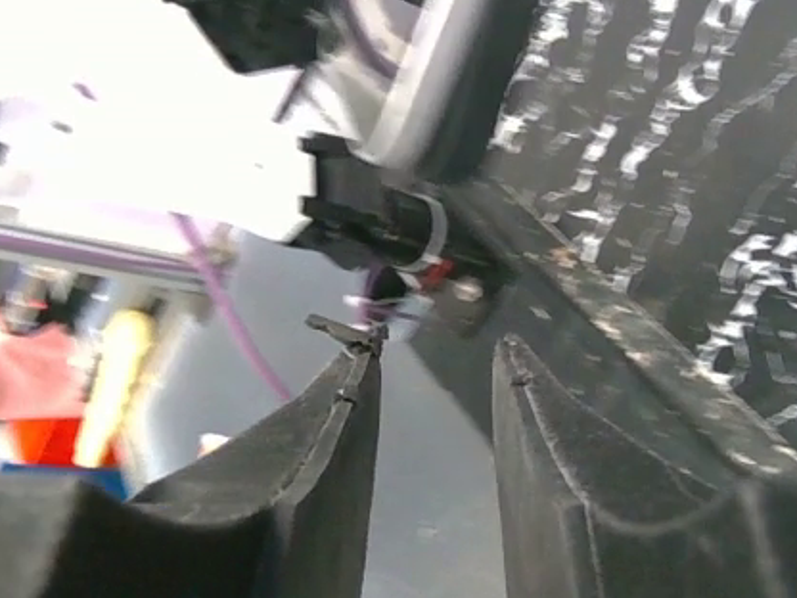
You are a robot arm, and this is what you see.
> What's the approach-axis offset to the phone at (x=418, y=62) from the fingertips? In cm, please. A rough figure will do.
4 centimeters
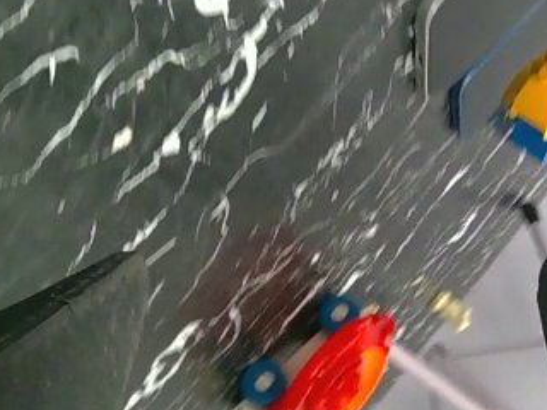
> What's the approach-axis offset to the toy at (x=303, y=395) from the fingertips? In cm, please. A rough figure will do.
6 centimeters
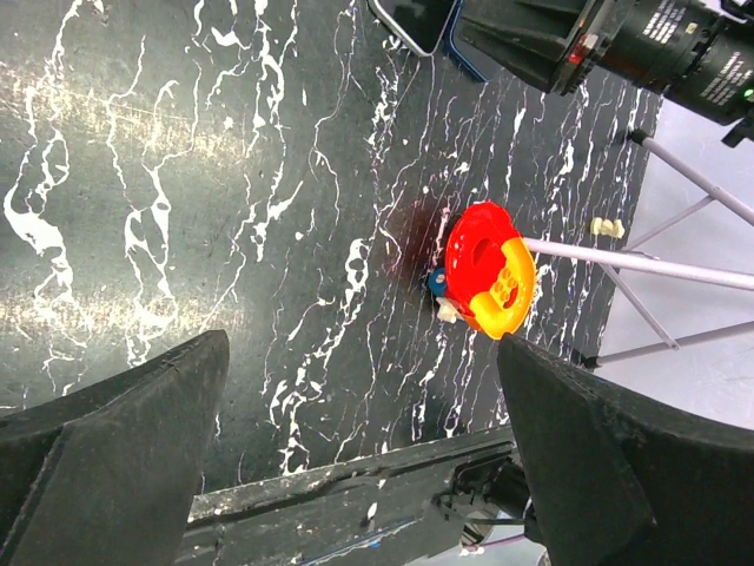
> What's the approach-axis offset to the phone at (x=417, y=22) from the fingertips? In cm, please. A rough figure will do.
31 centimeters
